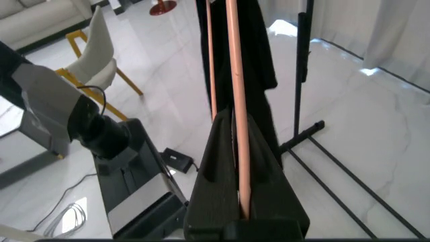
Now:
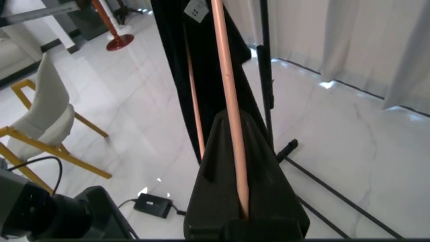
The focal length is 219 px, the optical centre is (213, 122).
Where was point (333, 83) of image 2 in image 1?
[376, 70]
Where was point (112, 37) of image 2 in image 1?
[156, 2]
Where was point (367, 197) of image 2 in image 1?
[387, 187]
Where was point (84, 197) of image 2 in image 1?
[125, 124]
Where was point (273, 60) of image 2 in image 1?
[314, 40]
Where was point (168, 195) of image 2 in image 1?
[190, 154]
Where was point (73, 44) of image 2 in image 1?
[119, 5]
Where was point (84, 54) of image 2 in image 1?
[128, 17]
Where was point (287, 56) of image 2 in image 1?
[330, 37]
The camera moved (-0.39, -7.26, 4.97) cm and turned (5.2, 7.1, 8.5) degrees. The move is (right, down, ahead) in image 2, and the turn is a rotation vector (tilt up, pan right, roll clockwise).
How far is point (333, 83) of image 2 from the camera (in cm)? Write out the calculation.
Same point in image 1: (376, 70)
Lens distortion: small
Corrected for the turn = (376, 70) rotated by (-5.2, -7.1, -8.5) degrees = (328, 74)
Parallax in y = 74 - 83 = -9 px, too small to triangulate
Estimated depth: about 151.8 cm
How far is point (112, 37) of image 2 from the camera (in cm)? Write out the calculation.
Same point in image 1: (156, 2)
Lens distortion: small
Corrected for the turn = (156, 2) rotated by (-5.2, -7.1, -8.5) degrees = (113, 34)
Parallax in y = 34 - 37 = -3 px, too small to triangulate
Estimated depth: about 310.9 cm
